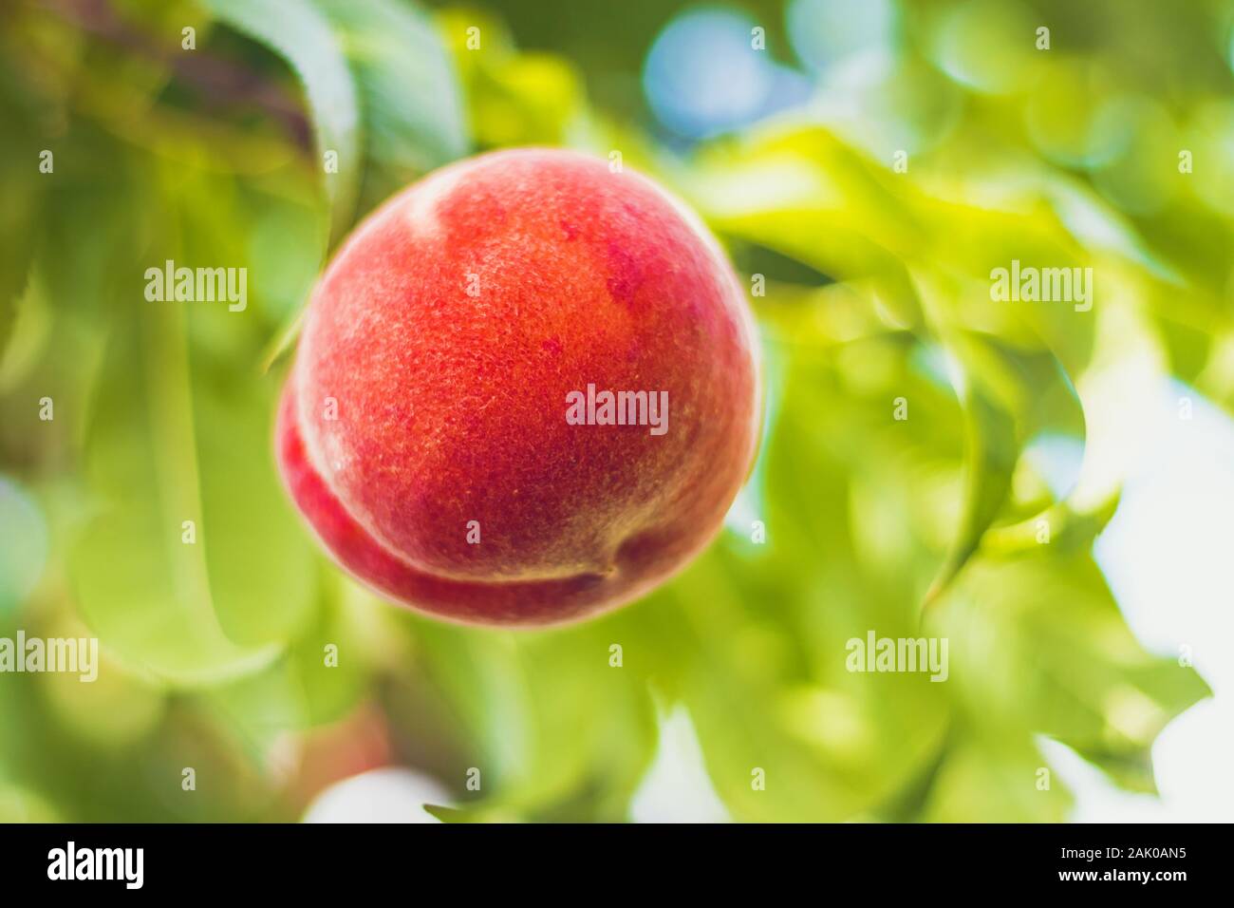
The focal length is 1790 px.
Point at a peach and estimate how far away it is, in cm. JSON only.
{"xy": [523, 393], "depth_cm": 24.6}
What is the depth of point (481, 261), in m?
0.25
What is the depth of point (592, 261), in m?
0.25
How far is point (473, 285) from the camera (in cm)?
24.9
